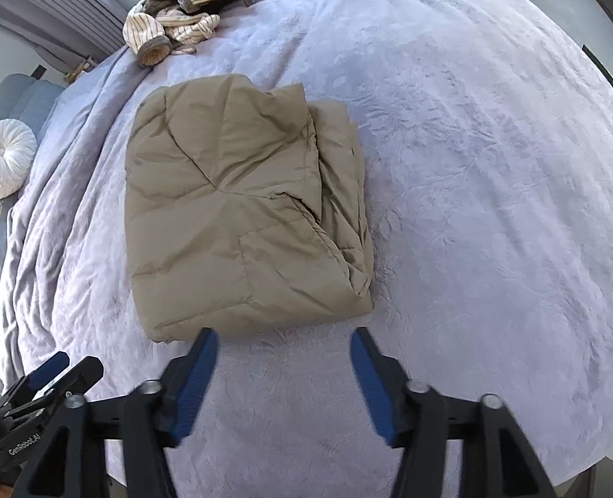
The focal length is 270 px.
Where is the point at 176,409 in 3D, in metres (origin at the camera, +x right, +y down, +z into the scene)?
(-0.037, 0.047, 0.062)

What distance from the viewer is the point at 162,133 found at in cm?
27.3

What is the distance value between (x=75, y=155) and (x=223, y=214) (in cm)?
66.0

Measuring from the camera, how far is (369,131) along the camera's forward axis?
333mm

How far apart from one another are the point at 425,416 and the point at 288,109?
0.29m

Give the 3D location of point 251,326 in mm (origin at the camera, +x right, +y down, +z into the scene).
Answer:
(-46, 65, 219)

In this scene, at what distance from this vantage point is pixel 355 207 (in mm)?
251

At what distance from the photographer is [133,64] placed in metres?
0.58

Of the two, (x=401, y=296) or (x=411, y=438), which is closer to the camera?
(x=411, y=438)

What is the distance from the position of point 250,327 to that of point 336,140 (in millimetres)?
194

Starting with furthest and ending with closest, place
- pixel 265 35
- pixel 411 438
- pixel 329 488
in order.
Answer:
pixel 265 35 > pixel 329 488 > pixel 411 438

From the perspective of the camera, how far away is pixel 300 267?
21.8 centimetres

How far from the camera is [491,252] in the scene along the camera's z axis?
25.1 cm

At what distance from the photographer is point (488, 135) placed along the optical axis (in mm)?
276

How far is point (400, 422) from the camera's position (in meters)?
0.06

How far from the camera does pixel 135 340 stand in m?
0.38

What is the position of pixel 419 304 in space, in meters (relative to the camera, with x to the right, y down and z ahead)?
(0.120, 0.057, 0.268)

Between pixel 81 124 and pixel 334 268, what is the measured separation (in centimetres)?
103.6

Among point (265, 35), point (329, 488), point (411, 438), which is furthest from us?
point (265, 35)

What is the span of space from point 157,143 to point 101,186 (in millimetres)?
400

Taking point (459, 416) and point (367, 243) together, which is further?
point (367, 243)

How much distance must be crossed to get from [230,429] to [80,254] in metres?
0.54

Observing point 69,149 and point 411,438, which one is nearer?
point 411,438
